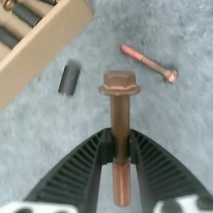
width of the loose sleeve at pixel 69,77 in scene (cm)	1.8
nearest pick (the copper bolt at pixel 120,107, the loose sleeve at pixel 69,77)	copper bolt
depth at the loose bolt at pixel 148,63 (cm)	25.9
